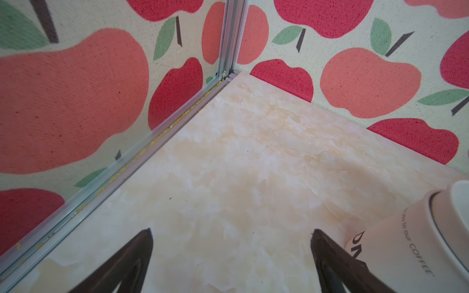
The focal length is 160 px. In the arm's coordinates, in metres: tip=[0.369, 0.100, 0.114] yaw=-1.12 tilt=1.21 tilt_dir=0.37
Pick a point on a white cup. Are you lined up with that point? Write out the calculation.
White cup: at (412, 249)
Where the gripper would land if it went straight down: (211, 264)
Error right in the picture ~ 0.148 m
Error up in the picture ~ 0.001 m
Picture right, in the arm's axes = (cos(yaw), sin(yaw)) = (cos(-1.12), sin(-1.12)) = (0.436, -0.900)
Picture up, in the arm's axes = (-sin(yaw), cos(yaw)) = (0.900, 0.436)
Move = error right * picture right + error up * picture up = 0.148 * (0.436, -0.900) + 0.001 * (0.900, 0.436) = (0.065, -0.133) m
Goal = tip + move = (0.369, 0.100) + (0.065, -0.133) = (0.434, -0.033) m
Distance to move = sqrt(0.065**2 + (-0.133)**2) = 0.148 m
Lined up (within 0.02 m)? 0.148 >= 0.02, so no
